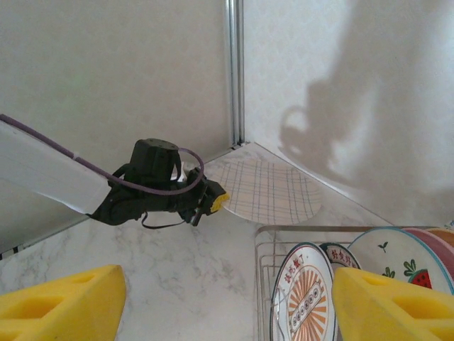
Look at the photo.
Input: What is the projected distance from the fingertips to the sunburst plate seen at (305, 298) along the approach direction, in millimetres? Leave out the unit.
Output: 199
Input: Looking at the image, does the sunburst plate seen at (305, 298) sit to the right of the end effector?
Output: Yes.
